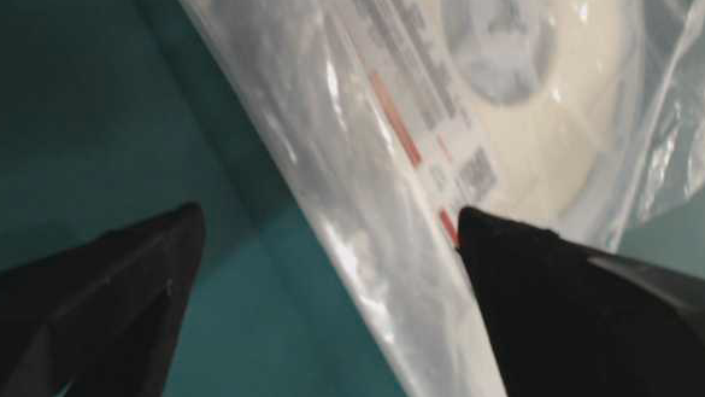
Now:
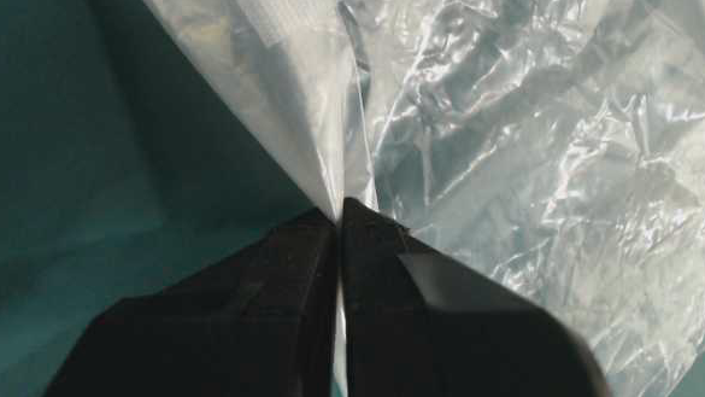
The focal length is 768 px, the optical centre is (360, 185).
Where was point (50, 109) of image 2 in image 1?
[101, 1]
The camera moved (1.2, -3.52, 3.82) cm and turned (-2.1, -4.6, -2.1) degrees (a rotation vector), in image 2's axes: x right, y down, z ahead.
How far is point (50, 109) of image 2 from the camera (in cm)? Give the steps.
Same point in image 1: (101, 1)
Lens distortion: small
Without the rotation = (101, 1) rotated by (2.1, 4.6, 2.1) degrees = (173, -33)
Disparity in y = -33 − 109 = -142 px
Pixels from centre = -33 − 185 = -218 px
Depth = (focal length × move down − pixels from centre × move ahead) ÷ disparity = (768 × (-3.52) − (-218) × 3.82) ÷ (-142) = (-2703.36 − (-832.76)) ÷ (-142) = -1870.6 ÷ (-142) = 13.2 cm
